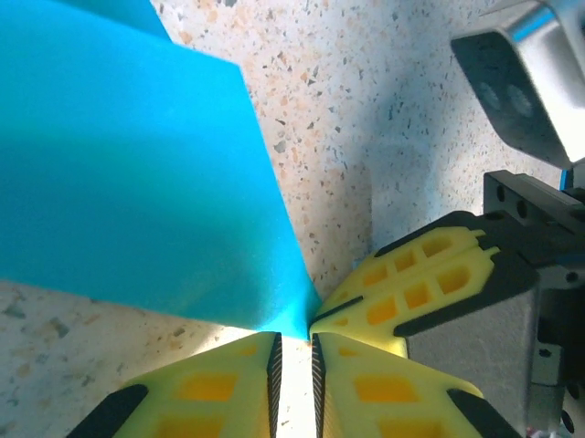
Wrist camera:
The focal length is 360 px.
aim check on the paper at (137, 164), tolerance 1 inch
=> No.
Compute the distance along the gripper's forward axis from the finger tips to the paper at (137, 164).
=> 5 millimetres.
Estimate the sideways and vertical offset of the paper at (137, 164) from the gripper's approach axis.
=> Left 35 millimetres / up 48 millimetres.
